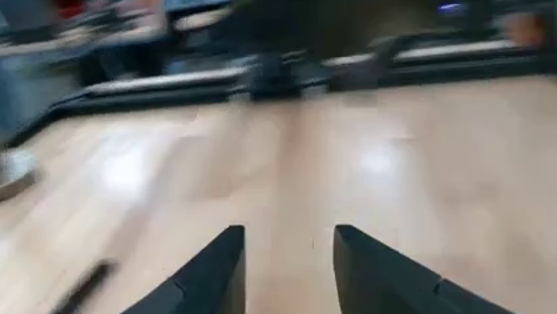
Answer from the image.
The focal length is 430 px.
Operator: Estimate the true distance between point [480, 61] and point [104, 310]. Answer in centimetres. Return JSON.
Robot: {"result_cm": 56.3}
Operator: Estimate how far point [99, 220] lies from point [103, 67] in the physical scene. Answer in centimetres. Return JSON.
Robot: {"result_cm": 181.6}
Operator: Let me know whether point [303, 133] is farther from the camera than 30cm. Return JSON.
Robot: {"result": true}
Operator: Less than 20cm between the lens and point [184, 217]? Return JSON.
Robot: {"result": false}
